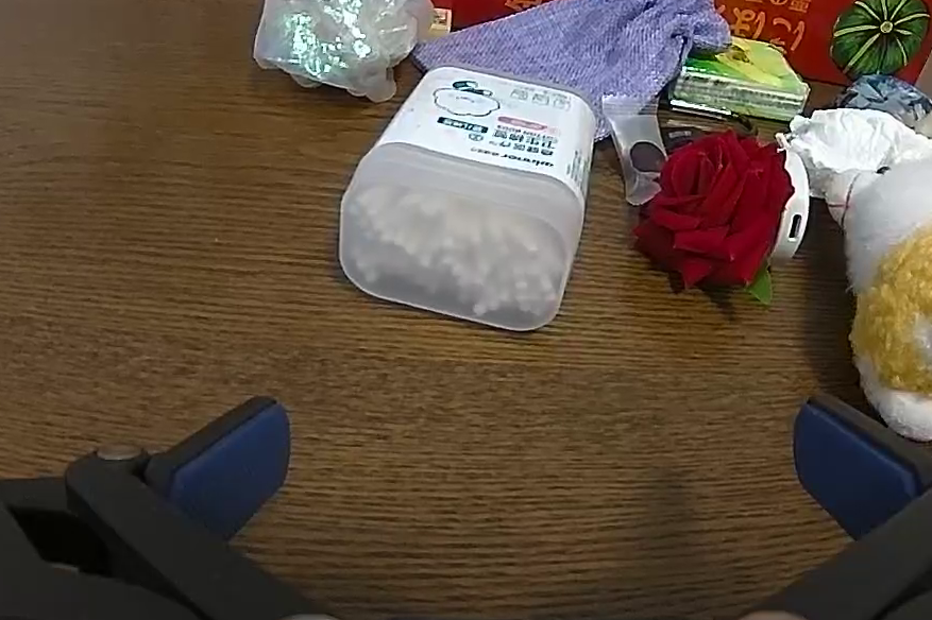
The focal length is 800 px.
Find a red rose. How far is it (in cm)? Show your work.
Position in the image: (709, 228)
Edge pixels: (687, 286), (738, 136)
Size in pixels = √((738 - 687)² + (286 - 136)²) = 158 px
Physical size ≈ 5.3 cm
Depth = focal length × physical size / size in pixels = 800 × 5.3 / 158 = 26.8 cm
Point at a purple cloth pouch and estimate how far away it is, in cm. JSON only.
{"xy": [621, 36], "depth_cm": 35.5}
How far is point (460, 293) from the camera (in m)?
0.224
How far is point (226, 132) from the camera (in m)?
0.288
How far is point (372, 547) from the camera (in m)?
0.171
